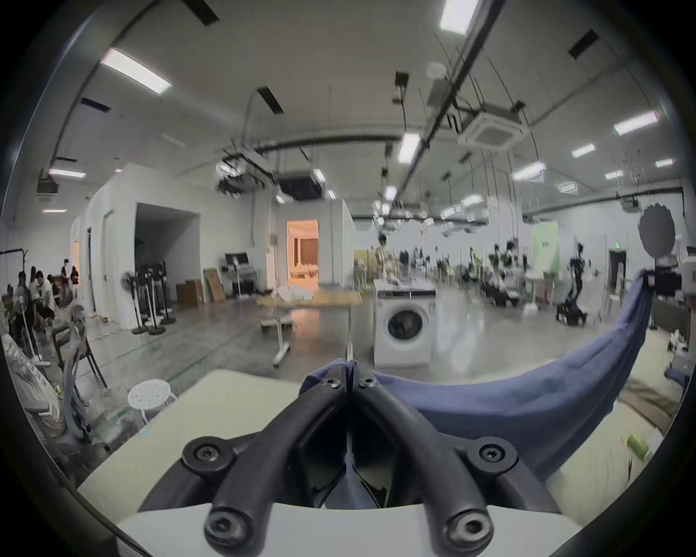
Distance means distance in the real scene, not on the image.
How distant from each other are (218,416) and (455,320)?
3.742 m

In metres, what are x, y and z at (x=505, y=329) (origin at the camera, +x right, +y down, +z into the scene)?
(2.582, 0.831, 2.702)

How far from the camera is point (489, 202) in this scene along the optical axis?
5.842m

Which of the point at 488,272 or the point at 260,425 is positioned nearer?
the point at 260,425

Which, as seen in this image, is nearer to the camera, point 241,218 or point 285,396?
point 285,396

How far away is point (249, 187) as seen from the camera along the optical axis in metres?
5.545

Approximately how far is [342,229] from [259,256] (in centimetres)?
287.8

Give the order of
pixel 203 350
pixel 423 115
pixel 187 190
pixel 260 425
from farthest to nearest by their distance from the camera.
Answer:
pixel 423 115 > pixel 187 190 > pixel 203 350 > pixel 260 425

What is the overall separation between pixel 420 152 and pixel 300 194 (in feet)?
12.300

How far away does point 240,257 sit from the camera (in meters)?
5.508

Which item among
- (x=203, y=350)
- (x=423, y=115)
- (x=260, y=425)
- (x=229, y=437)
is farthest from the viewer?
(x=423, y=115)

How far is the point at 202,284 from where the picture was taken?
4.419 meters

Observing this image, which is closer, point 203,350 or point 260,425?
point 260,425

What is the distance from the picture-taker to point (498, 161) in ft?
17.410

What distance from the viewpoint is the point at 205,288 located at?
4.486 m

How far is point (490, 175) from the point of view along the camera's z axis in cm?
560.7

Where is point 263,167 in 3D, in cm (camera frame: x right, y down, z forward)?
(-211.9, -275.7, 434.8)

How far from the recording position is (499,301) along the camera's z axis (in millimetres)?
3938

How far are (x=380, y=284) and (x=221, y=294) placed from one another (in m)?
4.672

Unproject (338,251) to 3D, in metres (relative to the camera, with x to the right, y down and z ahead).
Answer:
(-0.350, -0.914, 6.821)

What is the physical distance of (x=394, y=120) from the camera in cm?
486.4

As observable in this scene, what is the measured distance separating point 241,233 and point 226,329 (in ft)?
13.591

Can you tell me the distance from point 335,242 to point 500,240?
222.32 inches
